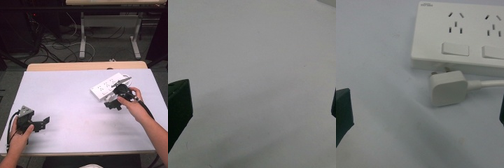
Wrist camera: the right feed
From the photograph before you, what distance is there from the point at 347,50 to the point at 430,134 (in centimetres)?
15.0

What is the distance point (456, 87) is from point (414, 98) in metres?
0.051

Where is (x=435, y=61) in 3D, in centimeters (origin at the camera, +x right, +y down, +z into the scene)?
(1.6, -2.4, 17.0)

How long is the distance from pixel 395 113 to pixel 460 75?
0.268ft

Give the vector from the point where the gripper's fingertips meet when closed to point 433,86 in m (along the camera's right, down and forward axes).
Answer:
(0.011, -0.004, 0.034)

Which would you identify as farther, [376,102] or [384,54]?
[384,54]

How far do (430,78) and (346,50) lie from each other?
0.410 ft

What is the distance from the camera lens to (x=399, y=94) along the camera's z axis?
0.178 meters

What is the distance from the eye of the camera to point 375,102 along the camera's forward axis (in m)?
0.174

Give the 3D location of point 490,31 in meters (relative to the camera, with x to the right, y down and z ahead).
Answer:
(0.082, -0.061, 0.181)

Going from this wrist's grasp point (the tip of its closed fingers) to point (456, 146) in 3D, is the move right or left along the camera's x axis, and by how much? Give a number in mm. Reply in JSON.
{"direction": "right", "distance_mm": 36}

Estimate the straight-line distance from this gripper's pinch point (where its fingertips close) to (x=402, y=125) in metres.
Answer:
0.069

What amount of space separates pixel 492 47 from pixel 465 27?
1.58 inches

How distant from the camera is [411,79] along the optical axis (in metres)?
0.185

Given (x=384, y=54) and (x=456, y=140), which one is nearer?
(x=456, y=140)

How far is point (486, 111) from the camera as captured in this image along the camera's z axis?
0.567 ft

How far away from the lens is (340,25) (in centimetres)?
21.2

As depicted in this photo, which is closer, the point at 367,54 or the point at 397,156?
the point at 397,156

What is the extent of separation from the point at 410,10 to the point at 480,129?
18.4 cm

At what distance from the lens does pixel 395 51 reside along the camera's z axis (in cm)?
19.8

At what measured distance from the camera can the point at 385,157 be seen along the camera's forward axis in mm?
154

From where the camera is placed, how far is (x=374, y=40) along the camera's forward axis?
204 mm

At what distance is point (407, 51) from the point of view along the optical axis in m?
0.198

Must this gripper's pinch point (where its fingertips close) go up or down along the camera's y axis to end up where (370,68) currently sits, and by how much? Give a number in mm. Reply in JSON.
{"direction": "up", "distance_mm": 26}

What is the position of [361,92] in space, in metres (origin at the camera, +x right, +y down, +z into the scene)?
(-0.070, 0.010, 0.178)
